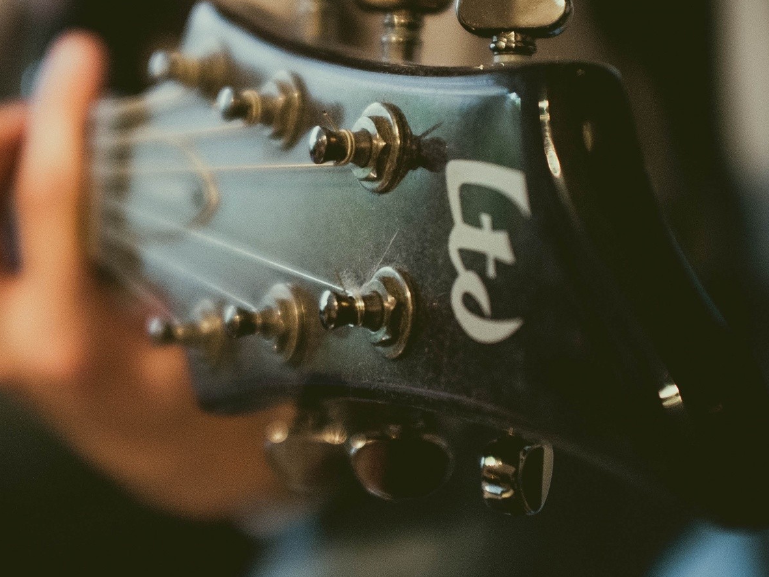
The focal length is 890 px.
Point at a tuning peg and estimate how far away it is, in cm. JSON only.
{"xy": [513, 8], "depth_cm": 15.5}
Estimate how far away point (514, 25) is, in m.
0.156
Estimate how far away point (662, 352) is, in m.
0.141
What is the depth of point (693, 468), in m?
0.139
